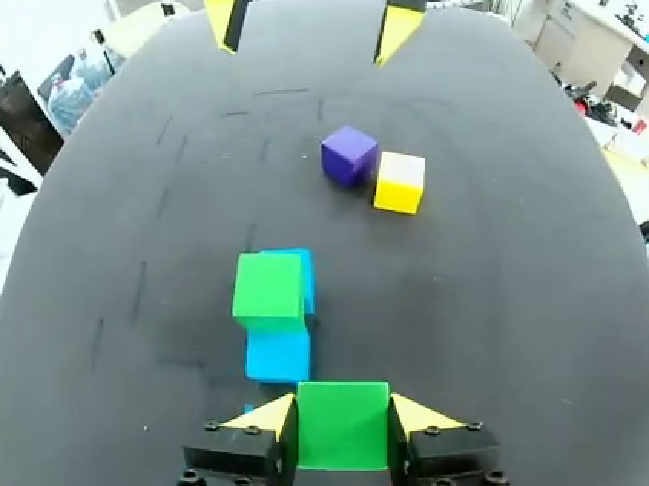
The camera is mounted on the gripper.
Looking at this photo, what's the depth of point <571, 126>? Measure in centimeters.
29.5 centimeters
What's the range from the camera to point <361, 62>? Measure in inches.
13.4 inches
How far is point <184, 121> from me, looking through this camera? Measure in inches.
11.8 inches
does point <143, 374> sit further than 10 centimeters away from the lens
yes
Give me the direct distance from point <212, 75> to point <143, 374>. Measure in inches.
13.3 inches
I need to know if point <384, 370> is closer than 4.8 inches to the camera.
no
